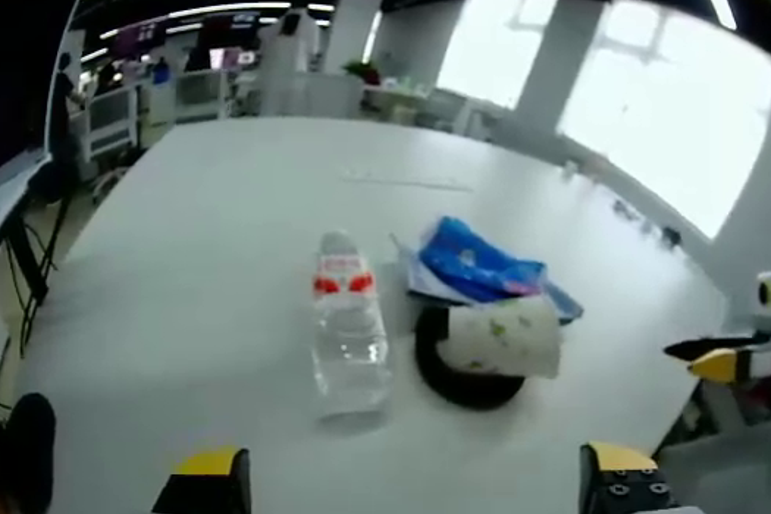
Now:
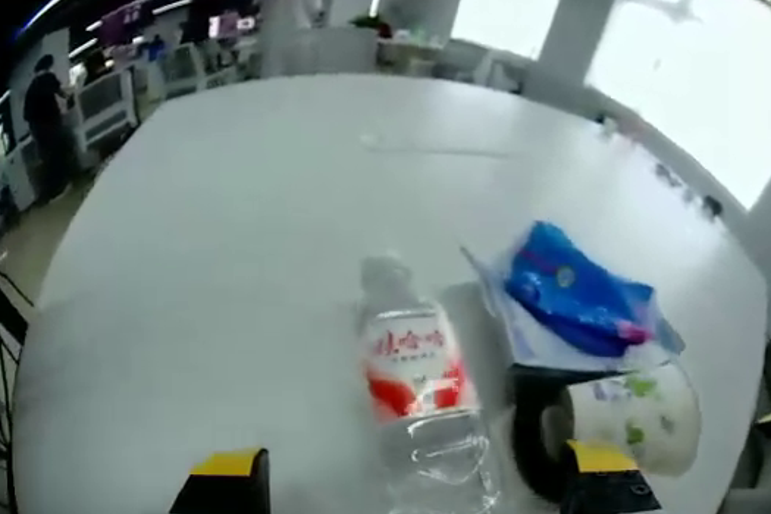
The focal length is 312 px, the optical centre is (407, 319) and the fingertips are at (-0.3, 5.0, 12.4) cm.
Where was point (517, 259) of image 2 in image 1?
[431, 243]
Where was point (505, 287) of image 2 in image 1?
[420, 259]
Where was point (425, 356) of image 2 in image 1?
[348, 270]
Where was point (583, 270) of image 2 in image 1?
[482, 251]
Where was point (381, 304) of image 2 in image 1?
[327, 250]
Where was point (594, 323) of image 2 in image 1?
[485, 282]
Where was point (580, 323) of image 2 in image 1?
[474, 281]
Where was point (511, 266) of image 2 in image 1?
[427, 247]
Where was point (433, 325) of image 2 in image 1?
[355, 257]
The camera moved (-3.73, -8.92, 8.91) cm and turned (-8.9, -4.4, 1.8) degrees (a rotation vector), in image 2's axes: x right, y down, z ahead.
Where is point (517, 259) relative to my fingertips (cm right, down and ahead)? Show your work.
In image 1: (431, 243)
Lens distortion: small
With the camera's turn undone = (431, 243) rotated by (8.9, 4.4, -1.8) degrees = (454, 187)
Shift in y = 187 − 259 = -72 px
Pixels from centre = 187 − 319 = -132 px
Depth = (focal length × move down − pixels from centre × move ahead) ÷ shift = (312 × (-8.92) − (-132) × 8.91) ÷ (-72) = (-2783.04 − (-1176.12)) ÷ (-72) = -1606.92 ÷ (-72) = 22.3 cm
Right of the camera ≈ 8.3 cm
Down from the camera ≈ -4.5 cm
From the fingertips = (right, down, depth) − fingertips = (8.3, -4.5, 22.3) − (-0.3, 5.0, 12.4) = (8.6, -9.5, 9.9) cm
Between the fingers? no
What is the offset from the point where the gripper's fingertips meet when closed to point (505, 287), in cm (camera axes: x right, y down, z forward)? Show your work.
In image 1: (420, 259)
Lens distortion: small
With the camera's turn undone = (420, 259) rotated by (8.9, 4.4, -1.8) degrees = (442, 205)
Shift in y = 205 − 287 = -82 px
Pixels from centre = 205 − 319 = -114 px
Depth = (focal length × move down − pixels from centre × move ahead) ÷ shift = (312 × (-8.92) − (-114) × 8.91) ÷ (-82) = (-2783.04 − (-1015.74)) ÷ (-82) = -1767.3 ÷ (-82) = 21.6 cm
Right of the camera ≈ 7.1 cm
Down from the camera ≈ -2.3 cm
From the fingertips = (right, down, depth) − fingertips = (7.1, -2.3, 21.6) − (-0.3, 5.0, 12.4) = (7.4, -7.3, 9.2) cm
Between the fingers? no
